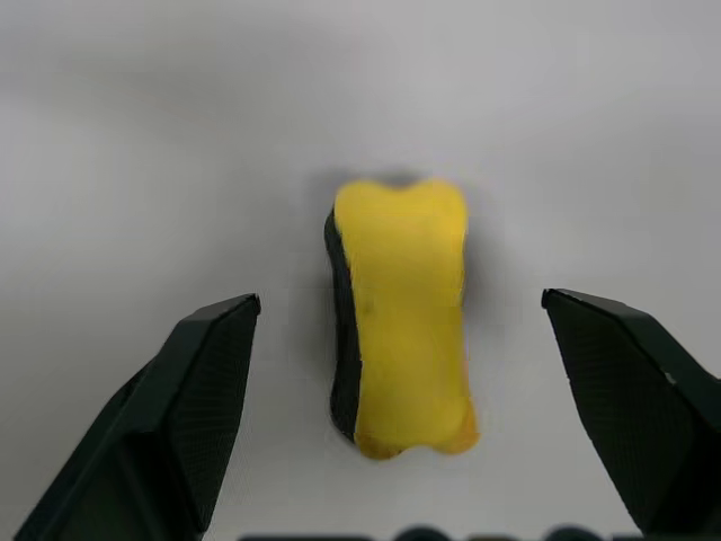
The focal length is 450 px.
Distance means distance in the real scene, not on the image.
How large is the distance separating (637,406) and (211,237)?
114mm

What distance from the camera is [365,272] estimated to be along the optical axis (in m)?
0.119

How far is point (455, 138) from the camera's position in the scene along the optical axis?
151 mm

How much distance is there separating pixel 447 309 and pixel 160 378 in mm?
79

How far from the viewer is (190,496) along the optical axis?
0.065 meters

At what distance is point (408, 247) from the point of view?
4.79 inches

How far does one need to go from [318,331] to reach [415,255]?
38 mm

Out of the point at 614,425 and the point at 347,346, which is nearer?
the point at 614,425

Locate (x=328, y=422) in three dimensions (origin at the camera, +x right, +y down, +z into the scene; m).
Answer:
(-0.008, 0.045, 0.131)

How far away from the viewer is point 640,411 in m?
0.072

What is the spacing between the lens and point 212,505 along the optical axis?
0.073 m

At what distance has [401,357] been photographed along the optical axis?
11.7 centimetres

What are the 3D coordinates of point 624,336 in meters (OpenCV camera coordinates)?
(0.045, 0.011, 0.074)

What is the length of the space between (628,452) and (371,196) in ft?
0.269

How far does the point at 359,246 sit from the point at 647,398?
72mm

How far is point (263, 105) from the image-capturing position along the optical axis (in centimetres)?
14.2

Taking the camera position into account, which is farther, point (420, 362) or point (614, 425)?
point (420, 362)

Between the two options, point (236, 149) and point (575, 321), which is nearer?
point (575, 321)

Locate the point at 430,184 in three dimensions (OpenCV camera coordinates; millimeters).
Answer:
(22, -25, 130)

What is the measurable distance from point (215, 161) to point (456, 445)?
4.33 inches

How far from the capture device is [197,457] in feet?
0.222
